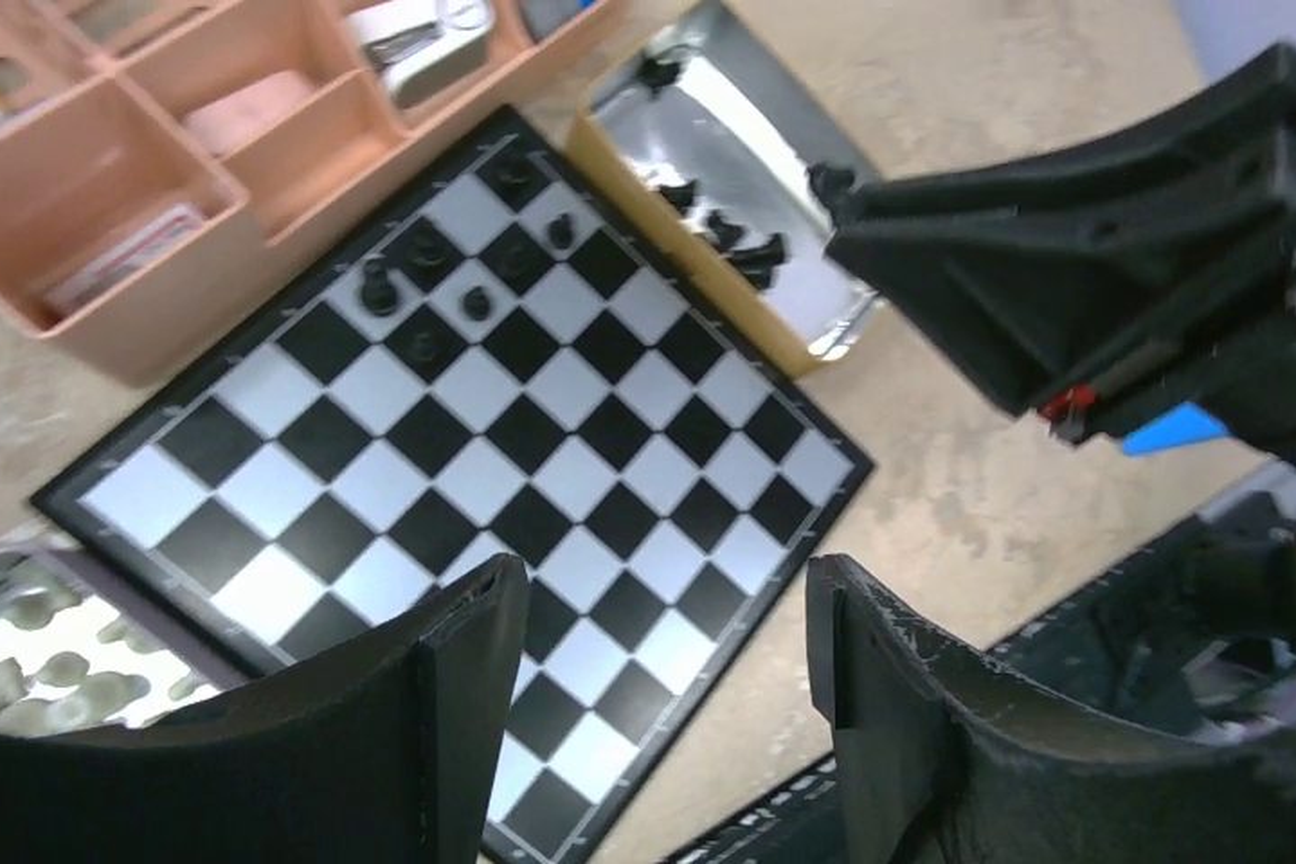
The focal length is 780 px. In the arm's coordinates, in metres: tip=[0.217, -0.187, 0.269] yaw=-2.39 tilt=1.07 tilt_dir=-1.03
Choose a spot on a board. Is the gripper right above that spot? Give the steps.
Board: at (490, 395)
Spot straight below the gripper: (522, 585)
Error right in the picture: about -0.020 m
Error up in the picture: about 0.091 m
Picture right, in the arm's axes = (cos(yaw), sin(yaw)) = (cos(-2.39), sin(-2.39)) = (-0.731, -0.683)
Picture up, in the arm's axes = (-sin(yaw), cos(yaw)) = (0.683, -0.731)
Move = error right * picture right + error up * picture up = -0.020 * (-0.731, -0.683) + 0.091 * (0.683, -0.731) = (0.077, -0.053) m
Target = tip + move = (0.217, -0.187) + (0.077, -0.053) = (0.294, -0.240) m
Length of the move = sqrt(0.077^2 + (-0.053)^2) = 0.093 m
Lined up (within 0.02 m)? 0.093 >= 0.02, so no
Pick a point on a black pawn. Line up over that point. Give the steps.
Black pawn: at (378, 292)
Spot straight below the gripper: (522, 585)
Error right in the picture: about -0.073 m
Error up in the picture: about 0.130 m
Picture right, in the arm's axes = (cos(yaw), sin(yaw)) = (cos(-2.39), sin(-2.39)) = (-0.731, -0.683)
Picture up, in the arm's axes = (-sin(yaw), cos(yaw)) = (0.683, -0.731)
Move = error right * picture right + error up * picture up = -0.073 * (-0.731, -0.683) + 0.130 * (0.683, -0.731) = (0.142, -0.045) m
Target = tip + move = (0.217, -0.187) + (0.142, -0.045) = (0.359, -0.232) m
Length of the move = sqrt(0.142^2 + (-0.045)^2) = 0.149 m
Lined up before the move (within 0.02 m)? 0.149 >= 0.02, so no
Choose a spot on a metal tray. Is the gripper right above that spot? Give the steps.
Metal tray: at (735, 126)
Spot straight below the gripper: (522, 585)
Error right in the picture: about 0.111 m
Error up in the picture: about 0.271 m
Picture right, in the arm's axes = (cos(yaw), sin(yaw)) = (cos(-2.39), sin(-2.39)) = (-0.731, -0.683)
Picture up, in the arm's axes = (-sin(yaw), cos(yaw)) = (0.683, -0.731)
Move = error right * picture right + error up * picture up = 0.111 * (-0.731, -0.683) + 0.271 * (0.683, -0.731) = (0.104, -0.274) m
Target = tip + move = (0.217, -0.187) + (0.104, -0.274) = (0.321, -0.461) m
Length of the move = sqrt(0.104^2 + (-0.274)^2) = 0.293 m
Lined up (within 0.02 m)? 0.293 >= 0.02, so no
